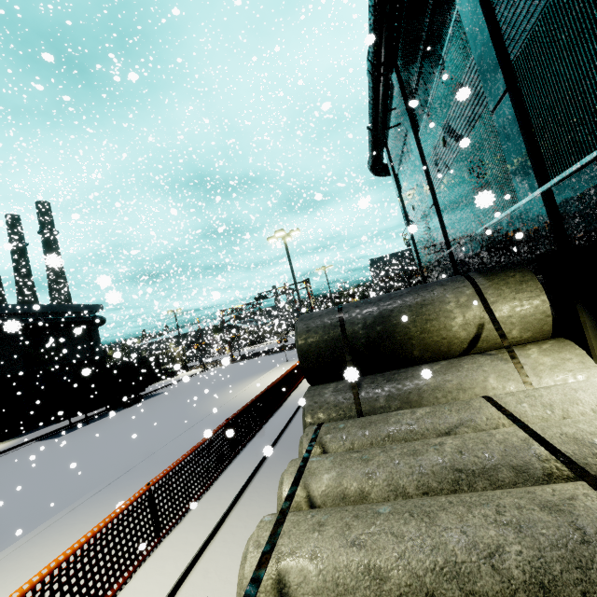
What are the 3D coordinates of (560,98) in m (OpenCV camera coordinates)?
(5.00, -3.82, 5.70)

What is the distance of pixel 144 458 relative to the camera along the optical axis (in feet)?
35.0

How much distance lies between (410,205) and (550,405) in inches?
750

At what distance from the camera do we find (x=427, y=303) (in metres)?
6.92

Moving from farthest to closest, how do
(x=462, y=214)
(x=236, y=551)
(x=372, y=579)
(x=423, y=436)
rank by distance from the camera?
1. (x=462, y=214)
2. (x=236, y=551)
3. (x=423, y=436)
4. (x=372, y=579)

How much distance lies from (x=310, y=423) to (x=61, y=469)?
13.2 metres

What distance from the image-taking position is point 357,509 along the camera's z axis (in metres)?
2.62

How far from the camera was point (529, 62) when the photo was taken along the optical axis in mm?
6234

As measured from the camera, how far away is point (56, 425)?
24188mm

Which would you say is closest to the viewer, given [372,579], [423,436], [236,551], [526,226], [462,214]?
[372,579]

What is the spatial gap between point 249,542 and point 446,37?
13.8 m

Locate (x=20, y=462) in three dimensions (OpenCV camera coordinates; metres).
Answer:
(-14.98, 8.81, 16.06)

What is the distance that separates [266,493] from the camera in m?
6.71

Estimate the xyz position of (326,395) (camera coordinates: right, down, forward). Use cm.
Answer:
(62, 218, 673)

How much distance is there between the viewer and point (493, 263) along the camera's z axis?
10.3 m

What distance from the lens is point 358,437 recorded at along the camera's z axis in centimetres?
433

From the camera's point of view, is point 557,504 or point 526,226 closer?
point 557,504

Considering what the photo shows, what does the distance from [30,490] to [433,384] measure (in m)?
14.9

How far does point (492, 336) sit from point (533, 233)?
9.62 feet

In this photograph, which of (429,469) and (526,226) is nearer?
(429,469)

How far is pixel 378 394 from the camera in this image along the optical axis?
20.6ft

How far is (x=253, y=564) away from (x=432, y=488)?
1.82 metres

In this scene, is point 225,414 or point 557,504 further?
point 225,414
